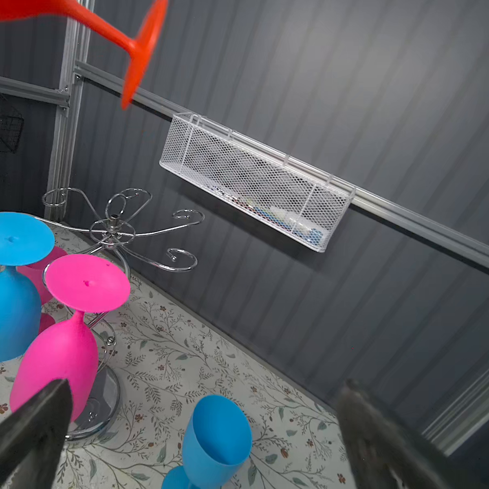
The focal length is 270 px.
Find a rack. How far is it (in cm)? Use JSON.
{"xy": [251, 175], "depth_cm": 53.8}
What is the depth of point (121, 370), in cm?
56.0
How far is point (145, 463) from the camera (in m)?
0.439
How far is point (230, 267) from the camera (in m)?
0.739
